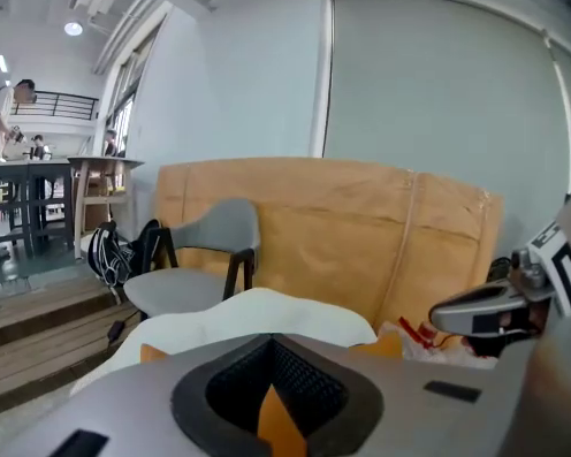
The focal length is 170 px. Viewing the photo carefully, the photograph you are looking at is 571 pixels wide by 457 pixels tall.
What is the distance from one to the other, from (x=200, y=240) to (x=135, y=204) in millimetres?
920

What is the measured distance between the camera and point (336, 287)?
0.721 meters

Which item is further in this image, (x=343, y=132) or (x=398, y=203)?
(x=343, y=132)

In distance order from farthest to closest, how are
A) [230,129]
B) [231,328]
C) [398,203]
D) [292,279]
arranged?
[230,129]
[292,279]
[398,203]
[231,328]

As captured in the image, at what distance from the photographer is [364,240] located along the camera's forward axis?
2.197 ft

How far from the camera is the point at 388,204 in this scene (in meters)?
0.629

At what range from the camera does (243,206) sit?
2.626ft

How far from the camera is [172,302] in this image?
0.474 meters

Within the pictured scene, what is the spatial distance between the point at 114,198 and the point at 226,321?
142.4 centimetres

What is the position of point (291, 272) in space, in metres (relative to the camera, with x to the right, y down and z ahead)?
(0.031, 0.204, 0.794)

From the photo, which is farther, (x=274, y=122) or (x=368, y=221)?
(x=274, y=122)

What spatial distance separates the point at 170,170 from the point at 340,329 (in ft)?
4.539

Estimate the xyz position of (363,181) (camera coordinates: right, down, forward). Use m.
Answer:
(0.305, -0.187, 0.658)

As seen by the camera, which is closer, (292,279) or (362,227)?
(362,227)

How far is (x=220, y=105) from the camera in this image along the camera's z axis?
3.193 ft

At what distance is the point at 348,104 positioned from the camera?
84.6 centimetres

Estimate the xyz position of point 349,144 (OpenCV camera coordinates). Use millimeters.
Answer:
(341, -446, 869)

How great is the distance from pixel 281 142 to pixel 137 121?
2.085m

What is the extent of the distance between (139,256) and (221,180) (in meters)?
0.792

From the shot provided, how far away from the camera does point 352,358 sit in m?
0.072

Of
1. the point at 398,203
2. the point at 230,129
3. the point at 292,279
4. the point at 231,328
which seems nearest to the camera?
the point at 231,328

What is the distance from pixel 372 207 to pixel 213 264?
876 millimetres

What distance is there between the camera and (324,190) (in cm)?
71.7
